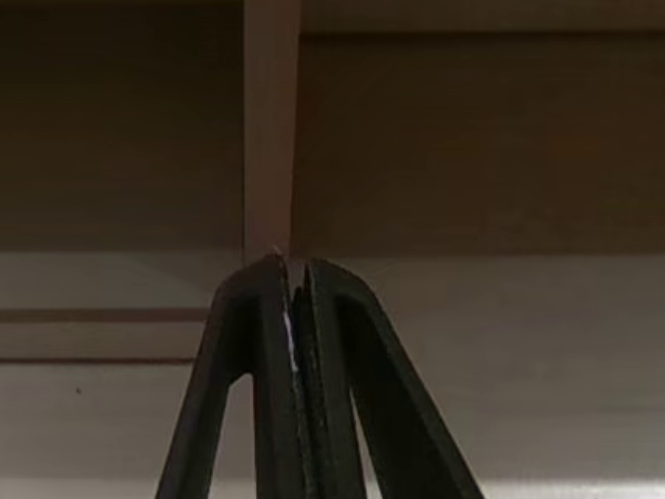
Estimate the distance between the camera and the spot at pixel [299, 104]. Answer in m. Roughly is fine. Answer in JSON.
Answer: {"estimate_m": 1.20}
What distance separates the spot at pixel [58, 485] from the spot at pixel [515, 370]? Answer in m. Roughly is fine. Answer in JSON.
Answer: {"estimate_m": 0.42}
The spot at pixel [58, 485] and the spot at pixel [159, 53]: which one is nearer to the camera? Answer in JSON.
Answer: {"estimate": "spot at pixel [58, 485]"}
Which is farther out, the spot at pixel [532, 184] or the spot at pixel [515, 370]? Answer in JSON.
Answer: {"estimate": "spot at pixel [532, 184]"}
